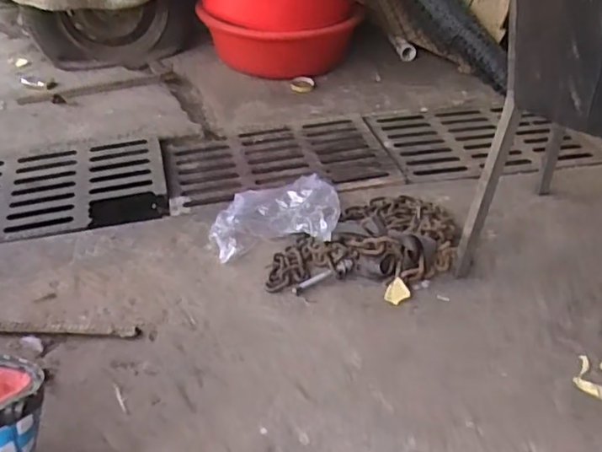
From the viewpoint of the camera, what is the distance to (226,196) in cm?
156.2

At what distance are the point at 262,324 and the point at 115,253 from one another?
40.0 cm

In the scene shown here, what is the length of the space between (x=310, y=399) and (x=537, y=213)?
2.654 ft

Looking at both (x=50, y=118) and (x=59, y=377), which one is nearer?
(x=59, y=377)

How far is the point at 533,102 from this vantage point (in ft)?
3.297

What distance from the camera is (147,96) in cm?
202.6

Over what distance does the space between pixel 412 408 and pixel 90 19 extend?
181.2 centimetres

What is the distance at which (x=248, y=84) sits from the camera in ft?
7.016

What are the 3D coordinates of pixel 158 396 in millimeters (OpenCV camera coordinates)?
(-239, 286, 1029)

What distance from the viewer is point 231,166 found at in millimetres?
1680

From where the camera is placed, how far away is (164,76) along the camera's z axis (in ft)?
7.067

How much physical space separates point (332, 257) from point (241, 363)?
315 millimetres

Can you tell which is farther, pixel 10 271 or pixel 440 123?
pixel 440 123

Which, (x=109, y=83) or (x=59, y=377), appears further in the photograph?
(x=109, y=83)

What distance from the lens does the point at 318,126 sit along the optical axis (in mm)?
1846

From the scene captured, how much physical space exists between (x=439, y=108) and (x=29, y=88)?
137.9 cm

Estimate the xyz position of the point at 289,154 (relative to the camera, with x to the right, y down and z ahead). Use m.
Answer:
(-0.033, -0.199, 1.712)

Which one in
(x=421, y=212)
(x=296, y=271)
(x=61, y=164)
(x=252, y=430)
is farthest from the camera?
(x=61, y=164)

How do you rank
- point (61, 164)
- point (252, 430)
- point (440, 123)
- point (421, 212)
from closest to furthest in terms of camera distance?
point (252, 430), point (421, 212), point (61, 164), point (440, 123)

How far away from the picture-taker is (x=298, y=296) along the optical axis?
3.980ft

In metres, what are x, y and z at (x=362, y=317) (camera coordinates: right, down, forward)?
(0.117, 0.174, 1.163)

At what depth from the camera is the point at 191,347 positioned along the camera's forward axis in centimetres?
110.8

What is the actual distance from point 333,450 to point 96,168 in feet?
3.452
